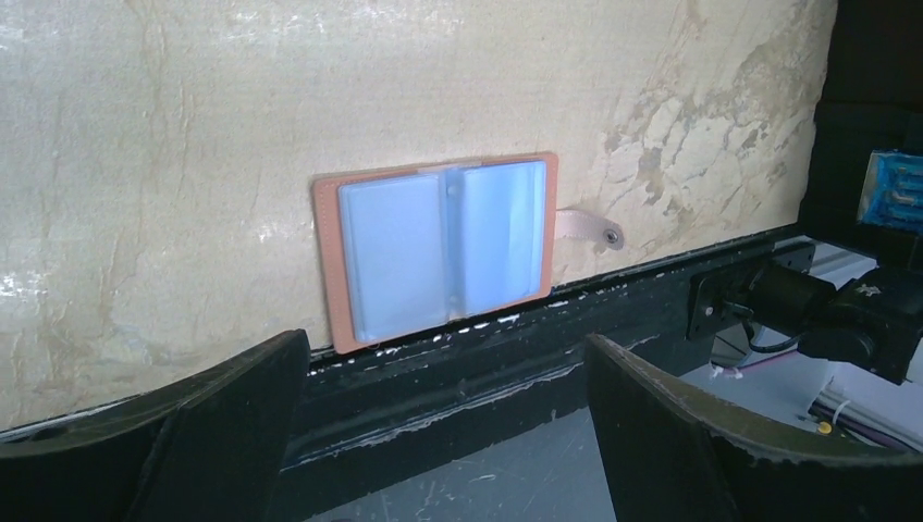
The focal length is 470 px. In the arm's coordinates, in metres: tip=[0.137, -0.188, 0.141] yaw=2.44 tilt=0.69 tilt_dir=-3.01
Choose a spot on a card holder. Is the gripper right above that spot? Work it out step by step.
Card holder: pixel (437, 233)
Where the gripper would land: (337, 236)
Offset right in the image ≈ 0.058 m
Offset up in the image ≈ -0.005 m
Image right, in the arm's axes = (cos(yaw), sin(yaw)) = (cos(2.44), sin(2.44)) = (-0.764, 0.645)
Image up, in the arm's axes = (-sin(yaw), cos(yaw)) = (-0.645, -0.764)
Move = offset right * image right + offset up * image up = 0.058 * (-0.764, 0.645) + (-0.005) * (-0.645, -0.764) = (-0.041, 0.041) m
New position = tip + move = (0.137, -0.188) + (-0.041, 0.041) = (0.096, -0.147) m
Length of the move = sqrt((-0.041)^2 + 0.041^2) = 0.058 m
Lined up (within 0.02 m)? 0.058 >= 0.02, so no
